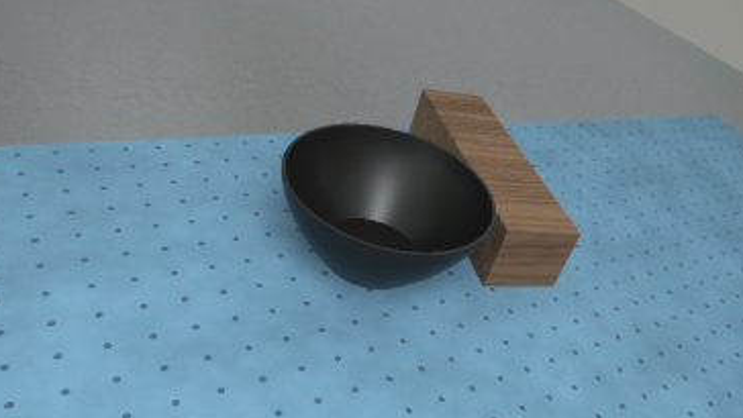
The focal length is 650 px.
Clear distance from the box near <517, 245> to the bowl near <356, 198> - 8 mm
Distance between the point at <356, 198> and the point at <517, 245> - 136 mm
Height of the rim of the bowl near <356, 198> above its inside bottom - 66 mm
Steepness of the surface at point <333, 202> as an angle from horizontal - 52 deg
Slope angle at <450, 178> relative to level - 69 deg
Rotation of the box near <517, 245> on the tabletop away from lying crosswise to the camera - 77 deg
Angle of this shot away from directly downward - 55 deg
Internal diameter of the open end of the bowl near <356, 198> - 152 mm
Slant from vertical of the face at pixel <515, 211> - 90 deg
